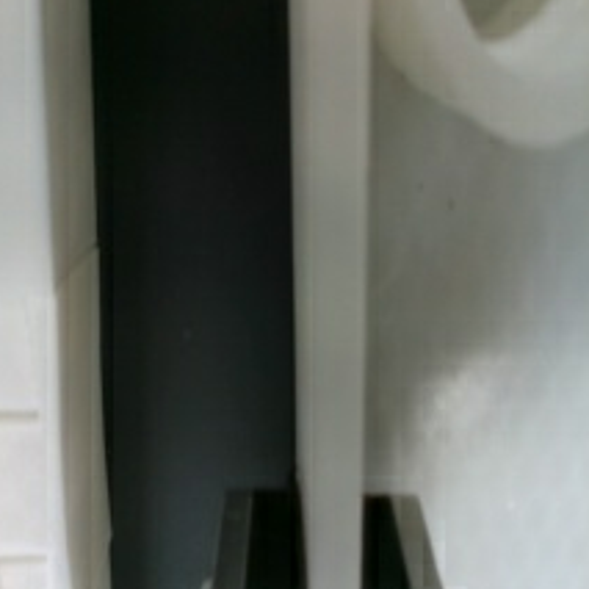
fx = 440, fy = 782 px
Query: In this picture, how far from the camera is pixel column 266, row 230? Report lengths in centimetres. Return JSON.
Result: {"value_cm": 12.5}
Query: In this picture, how far from the camera is pixel column 214, row 225? Report lengths in centimetres. Return JSON.
Result: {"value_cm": 12.3}
Query: In this picture, how far from the camera is pixel column 9, row 194? Report lengths in centimetres. Return JSON.
Result: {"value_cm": 9.1}
Query: In this picture, how far from the camera is pixel column 87, row 56? Report lengths in centimetres. Return JSON.
Result: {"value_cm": 11.1}
Query: In this picture, how far from the camera is pixel column 136, row 87? Report lengths in centimetres. Return JSON.
Result: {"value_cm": 11.6}
